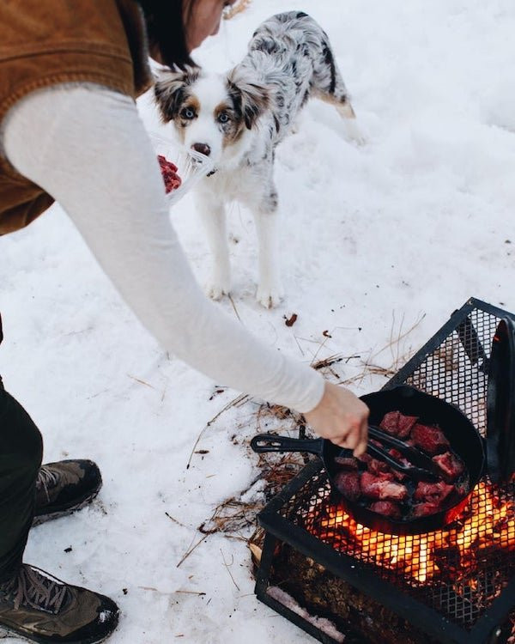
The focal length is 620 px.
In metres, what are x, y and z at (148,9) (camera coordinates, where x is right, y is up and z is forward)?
(-0.20, 0.58, 1.15)

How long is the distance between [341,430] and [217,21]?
3.10 feet

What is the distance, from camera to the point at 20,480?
2057 mm

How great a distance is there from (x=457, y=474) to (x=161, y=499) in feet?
4.31

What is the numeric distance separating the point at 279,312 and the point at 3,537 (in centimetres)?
193

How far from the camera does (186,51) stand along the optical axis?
1271mm

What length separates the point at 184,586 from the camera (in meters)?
2.45

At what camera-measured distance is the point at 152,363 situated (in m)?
3.27

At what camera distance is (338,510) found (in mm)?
2105

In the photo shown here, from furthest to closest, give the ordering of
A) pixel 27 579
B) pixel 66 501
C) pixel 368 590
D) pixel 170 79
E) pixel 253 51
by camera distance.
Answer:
pixel 253 51 → pixel 170 79 → pixel 66 501 → pixel 27 579 → pixel 368 590

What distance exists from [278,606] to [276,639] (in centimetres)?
11

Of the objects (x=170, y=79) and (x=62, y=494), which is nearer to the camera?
(x=62, y=494)

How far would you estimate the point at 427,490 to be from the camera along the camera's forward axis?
6.55ft

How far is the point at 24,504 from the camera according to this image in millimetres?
2105

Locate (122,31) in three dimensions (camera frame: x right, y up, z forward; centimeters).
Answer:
(-22, 48, 102)

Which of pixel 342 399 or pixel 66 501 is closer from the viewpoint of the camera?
pixel 342 399

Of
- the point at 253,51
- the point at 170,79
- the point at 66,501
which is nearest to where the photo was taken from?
the point at 66,501

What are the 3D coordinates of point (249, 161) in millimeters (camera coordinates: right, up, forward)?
(-44, 870, 3357)

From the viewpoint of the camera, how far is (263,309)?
3578 millimetres

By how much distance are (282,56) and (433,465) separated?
2.83 metres

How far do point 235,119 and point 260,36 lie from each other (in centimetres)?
108

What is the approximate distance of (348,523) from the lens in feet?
6.71

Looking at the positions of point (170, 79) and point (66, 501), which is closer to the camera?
point (66, 501)
